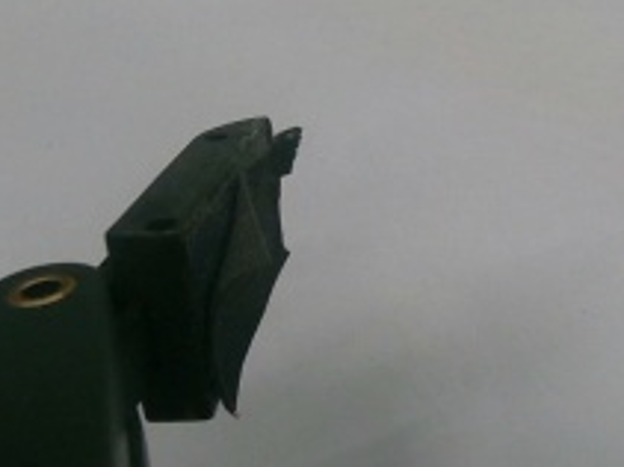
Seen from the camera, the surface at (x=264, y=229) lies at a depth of 0.105 meters.
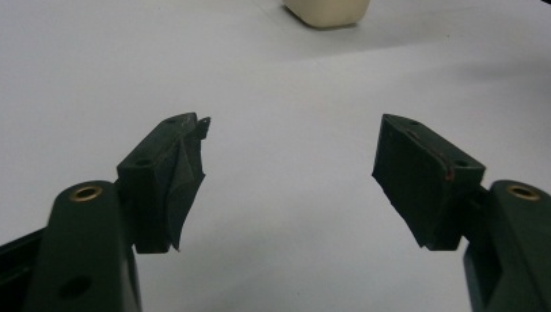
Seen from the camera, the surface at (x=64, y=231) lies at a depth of 0.062 meters.
